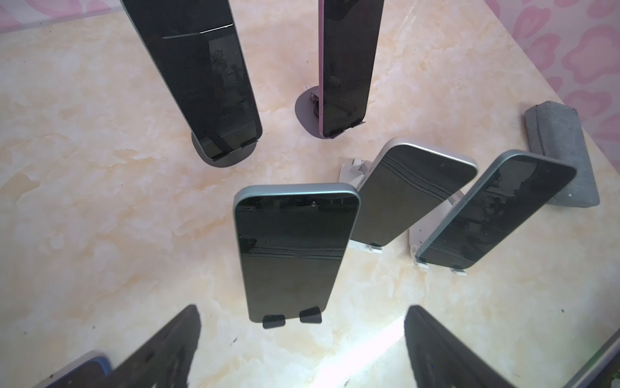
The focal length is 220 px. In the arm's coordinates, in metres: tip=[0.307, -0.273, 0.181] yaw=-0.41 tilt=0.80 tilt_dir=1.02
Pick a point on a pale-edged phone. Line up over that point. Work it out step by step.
Pale-edged phone: pixel (294, 221)
Spot straight below the gripper: (284, 297)
Offset right in the image ≈ -0.001 m
Offset up in the image ≈ 0.043 m
Image right, in the arm's axes = (cos(yaw), sin(yaw)) = (cos(-0.41), sin(-0.41)) = (0.917, -0.399)
Image up, in the arm's axes = (-sin(yaw), cos(yaw)) = (0.399, 0.917)
Move = offset right × image right + offset up × image up = -0.001 × (0.917, -0.399) + 0.043 × (0.399, 0.917) = (0.016, 0.040) m
Target = tip + move = (0.307, -0.273) + (0.016, 0.040) = (0.323, -0.233) m
Distance to move = √(0.016² + 0.040²) = 0.043 m
Lined up to begin with (within 0.02 m)? 0.043 ≥ 0.02, so no
